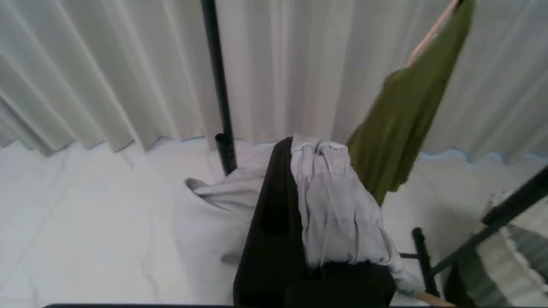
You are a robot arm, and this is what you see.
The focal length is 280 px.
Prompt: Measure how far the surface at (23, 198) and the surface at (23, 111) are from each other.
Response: About 0.43 m, straight-line.

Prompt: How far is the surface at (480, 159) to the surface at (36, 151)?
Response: About 2.47 m apart.

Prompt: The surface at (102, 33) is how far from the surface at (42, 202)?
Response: Approximately 0.89 m.

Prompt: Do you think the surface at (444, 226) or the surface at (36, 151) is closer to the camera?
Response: The closer one is the surface at (444, 226).

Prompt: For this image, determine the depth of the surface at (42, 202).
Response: Its depth is about 1.36 m.

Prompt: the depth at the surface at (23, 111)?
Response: Approximately 1.35 m.

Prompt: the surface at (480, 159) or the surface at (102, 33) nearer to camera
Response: Going with the surface at (102, 33).

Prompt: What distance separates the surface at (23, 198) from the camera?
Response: I'd estimate 1.38 m.

